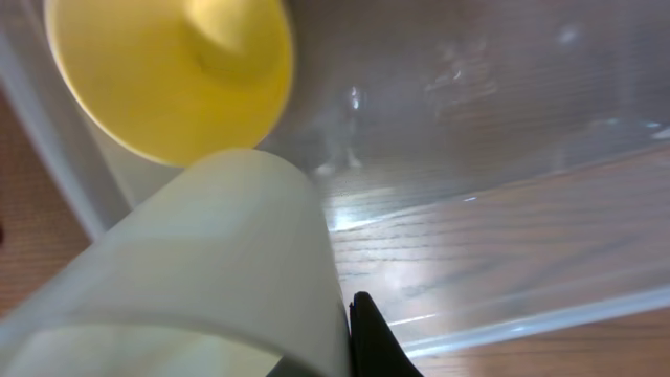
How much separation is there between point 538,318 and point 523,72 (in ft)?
0.586

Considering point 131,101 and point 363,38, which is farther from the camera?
point 363,38

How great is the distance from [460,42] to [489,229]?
0.393 ft

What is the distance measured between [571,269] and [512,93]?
0.134m

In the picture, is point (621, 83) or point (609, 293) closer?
point (621, 83)

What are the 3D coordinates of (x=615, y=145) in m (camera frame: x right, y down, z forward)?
(0.168, -0.027, 0.205)

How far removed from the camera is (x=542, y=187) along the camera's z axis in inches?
8.46

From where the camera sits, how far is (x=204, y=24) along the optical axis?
178 mm

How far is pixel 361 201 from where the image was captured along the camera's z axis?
220mm

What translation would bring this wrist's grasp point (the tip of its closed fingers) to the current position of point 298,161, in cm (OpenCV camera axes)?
(-2.3, -5.1, 11.5)

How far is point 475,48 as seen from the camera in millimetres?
187

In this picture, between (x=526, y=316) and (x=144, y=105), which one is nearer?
(x=144, y=105)

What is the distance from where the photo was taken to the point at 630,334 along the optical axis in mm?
255

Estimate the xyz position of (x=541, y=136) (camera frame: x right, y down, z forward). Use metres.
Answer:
(0.123, -0.032, 0.203)

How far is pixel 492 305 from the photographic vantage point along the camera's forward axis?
247mm

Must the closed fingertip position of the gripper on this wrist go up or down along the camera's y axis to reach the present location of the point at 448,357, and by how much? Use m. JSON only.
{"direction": "down", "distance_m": 0.099}

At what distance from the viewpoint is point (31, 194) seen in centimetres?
22.2

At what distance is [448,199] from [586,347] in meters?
0.172

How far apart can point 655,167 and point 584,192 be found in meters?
0.043

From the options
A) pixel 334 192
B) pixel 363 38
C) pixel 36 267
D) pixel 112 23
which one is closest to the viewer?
pixel 112 23

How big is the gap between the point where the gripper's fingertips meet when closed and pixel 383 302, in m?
0.164

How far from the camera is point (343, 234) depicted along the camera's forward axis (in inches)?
8.98

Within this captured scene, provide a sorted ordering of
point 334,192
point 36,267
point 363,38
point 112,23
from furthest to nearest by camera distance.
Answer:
point 36,267, point 334,192, point 363,38, point 112,23

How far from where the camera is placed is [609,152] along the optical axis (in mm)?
206

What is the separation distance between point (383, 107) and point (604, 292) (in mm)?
210

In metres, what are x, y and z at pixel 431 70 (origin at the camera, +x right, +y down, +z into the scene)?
(0.053, -0.067, 0.191)

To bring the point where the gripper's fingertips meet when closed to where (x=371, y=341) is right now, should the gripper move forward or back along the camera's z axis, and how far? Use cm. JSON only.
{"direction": "back", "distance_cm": 3.0}
